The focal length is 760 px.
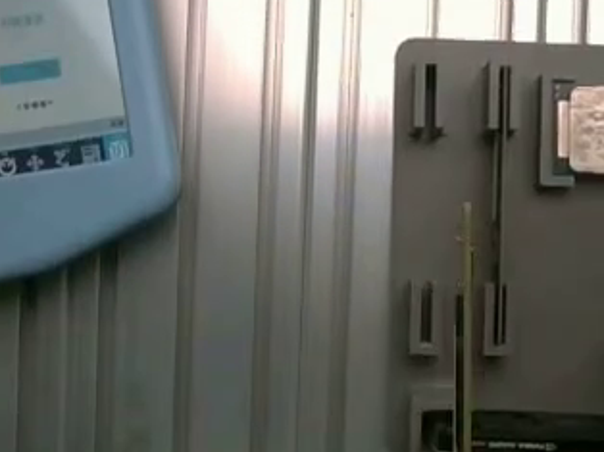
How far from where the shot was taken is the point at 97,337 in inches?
15.99

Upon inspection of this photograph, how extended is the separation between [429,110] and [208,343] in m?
0.164

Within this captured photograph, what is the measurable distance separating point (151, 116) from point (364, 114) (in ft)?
0.346

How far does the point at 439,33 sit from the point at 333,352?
17.6 cm

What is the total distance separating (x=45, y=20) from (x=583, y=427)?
1.029 feet

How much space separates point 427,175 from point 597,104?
0.093 m

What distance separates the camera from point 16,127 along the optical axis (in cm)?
38.0

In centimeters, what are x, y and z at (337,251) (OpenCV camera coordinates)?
(1.9, 1.3, 39.5)

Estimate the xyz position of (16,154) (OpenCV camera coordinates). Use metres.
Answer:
(-0.132, -0.033, 0.379)

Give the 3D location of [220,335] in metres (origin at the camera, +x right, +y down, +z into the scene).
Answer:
(-0.041, 0.057, 0.399)

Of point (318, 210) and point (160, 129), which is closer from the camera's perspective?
point (160, 129)

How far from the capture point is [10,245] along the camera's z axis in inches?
14.63

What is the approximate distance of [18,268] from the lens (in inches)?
14.62

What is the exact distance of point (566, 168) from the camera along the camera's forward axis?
370 mm

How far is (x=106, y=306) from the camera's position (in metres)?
0.406

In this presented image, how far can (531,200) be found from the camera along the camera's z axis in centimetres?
38.1

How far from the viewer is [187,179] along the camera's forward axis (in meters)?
0.404

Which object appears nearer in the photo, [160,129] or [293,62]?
[160,129]

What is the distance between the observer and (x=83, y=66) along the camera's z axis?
0.378 meters

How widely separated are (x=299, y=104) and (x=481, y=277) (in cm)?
13.0
